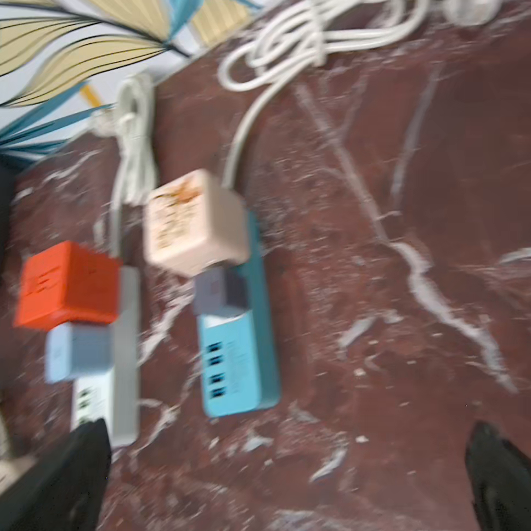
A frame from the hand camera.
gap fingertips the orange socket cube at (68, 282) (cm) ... 28.5
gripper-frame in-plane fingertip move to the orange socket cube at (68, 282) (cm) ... left 18.3 and down 8.9
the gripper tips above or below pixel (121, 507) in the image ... above
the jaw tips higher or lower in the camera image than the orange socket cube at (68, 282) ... lower
